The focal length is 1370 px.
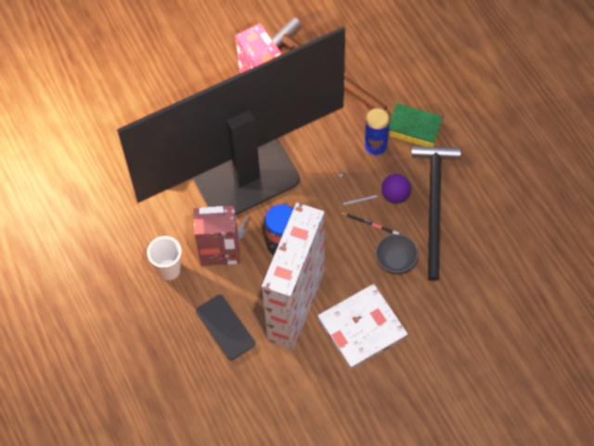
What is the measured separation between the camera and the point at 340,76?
9.795 feet

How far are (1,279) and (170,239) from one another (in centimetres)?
40.0

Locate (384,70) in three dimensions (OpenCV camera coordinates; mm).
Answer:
(209, -364, 3275)

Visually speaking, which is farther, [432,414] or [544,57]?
[544,57]

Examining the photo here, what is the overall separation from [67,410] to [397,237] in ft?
2.667

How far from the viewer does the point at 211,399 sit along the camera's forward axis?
9.610 ft

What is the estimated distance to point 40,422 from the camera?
9.562ft

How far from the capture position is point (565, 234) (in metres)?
3.078

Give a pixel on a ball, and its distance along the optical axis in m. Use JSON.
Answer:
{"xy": [395, 188], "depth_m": 3.067}

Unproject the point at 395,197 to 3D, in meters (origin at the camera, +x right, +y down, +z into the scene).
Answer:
(0.221, -0.057, 3.074)

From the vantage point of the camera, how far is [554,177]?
10.307 ft

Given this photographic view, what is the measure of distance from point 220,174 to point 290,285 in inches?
20.77

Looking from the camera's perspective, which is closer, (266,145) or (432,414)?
(432,414)

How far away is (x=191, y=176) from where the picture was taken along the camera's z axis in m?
3.034

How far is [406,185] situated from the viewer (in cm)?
307.7

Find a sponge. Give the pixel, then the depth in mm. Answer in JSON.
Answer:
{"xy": [415, 125], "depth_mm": 3171}

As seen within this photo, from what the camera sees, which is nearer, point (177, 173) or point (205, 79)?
point (177, 173)

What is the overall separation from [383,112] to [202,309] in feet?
1.953

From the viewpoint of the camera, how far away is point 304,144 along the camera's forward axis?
3.192m
